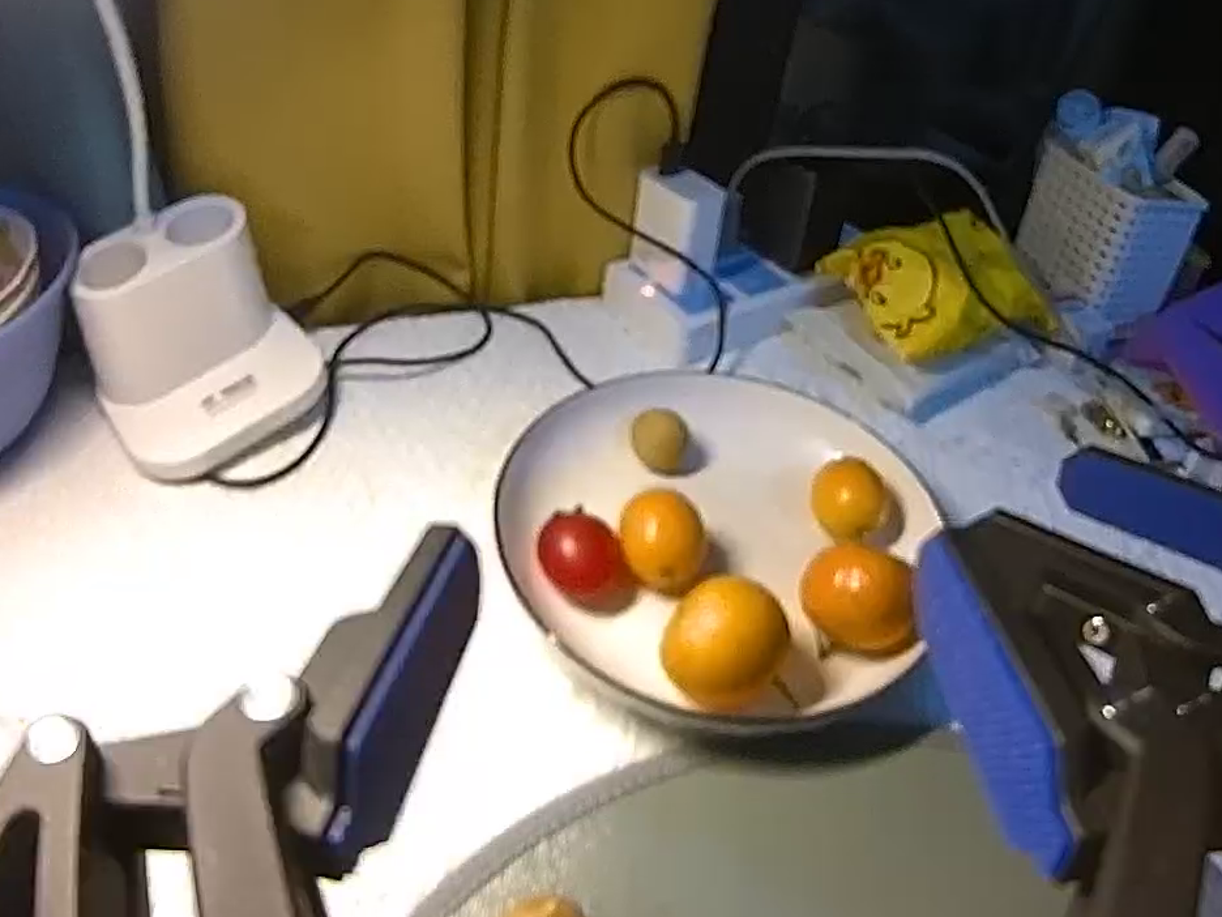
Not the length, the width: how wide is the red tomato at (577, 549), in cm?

2.8

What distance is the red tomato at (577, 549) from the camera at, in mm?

271

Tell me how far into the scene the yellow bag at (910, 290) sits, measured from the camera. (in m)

0.421

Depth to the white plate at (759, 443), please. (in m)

0.362

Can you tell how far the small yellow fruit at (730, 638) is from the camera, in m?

0.233

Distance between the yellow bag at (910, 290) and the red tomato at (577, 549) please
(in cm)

23.9

